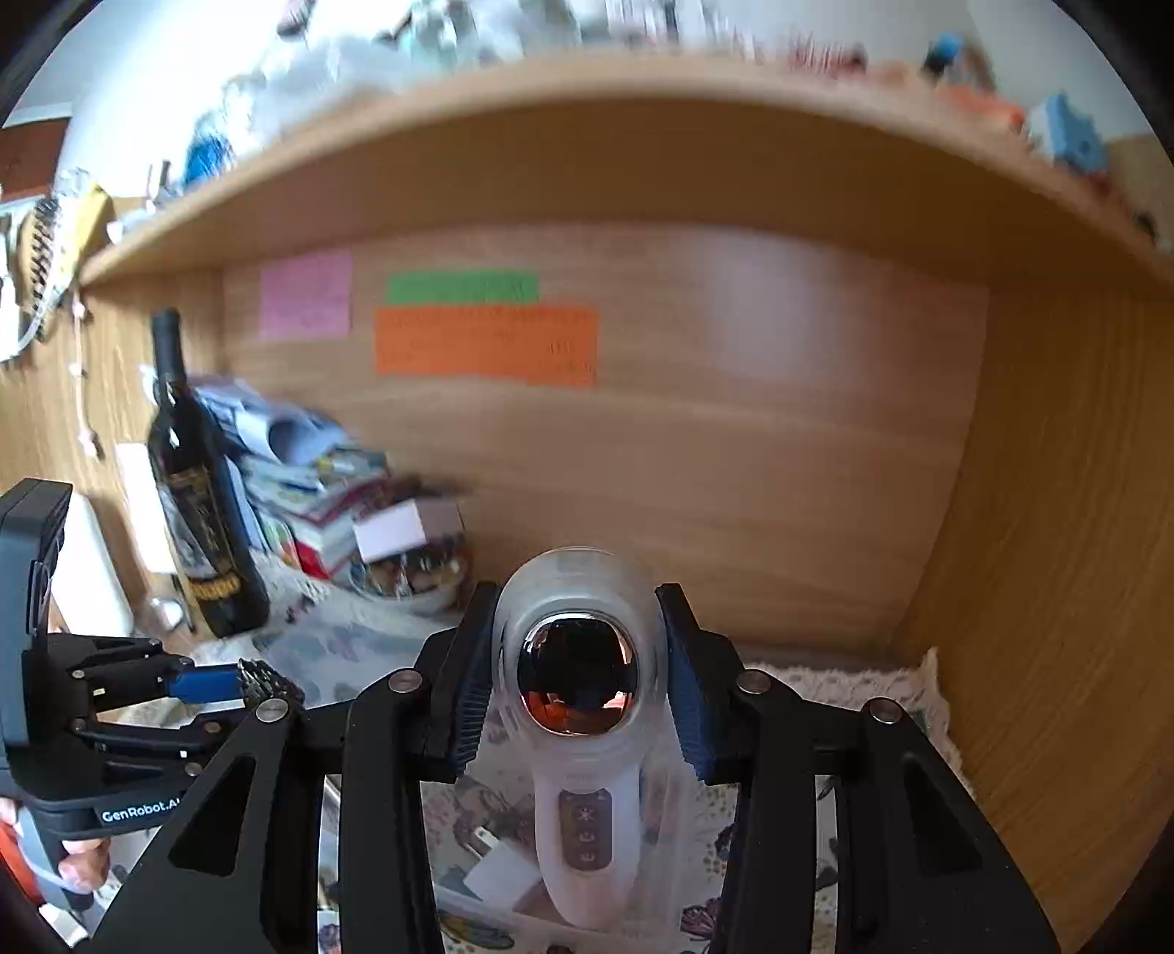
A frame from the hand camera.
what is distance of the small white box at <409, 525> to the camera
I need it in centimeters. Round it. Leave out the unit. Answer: 34
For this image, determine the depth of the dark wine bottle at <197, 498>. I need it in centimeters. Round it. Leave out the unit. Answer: 26
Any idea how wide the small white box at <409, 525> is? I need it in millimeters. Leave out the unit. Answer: 37
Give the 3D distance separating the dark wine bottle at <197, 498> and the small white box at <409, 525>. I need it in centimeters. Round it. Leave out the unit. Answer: 18
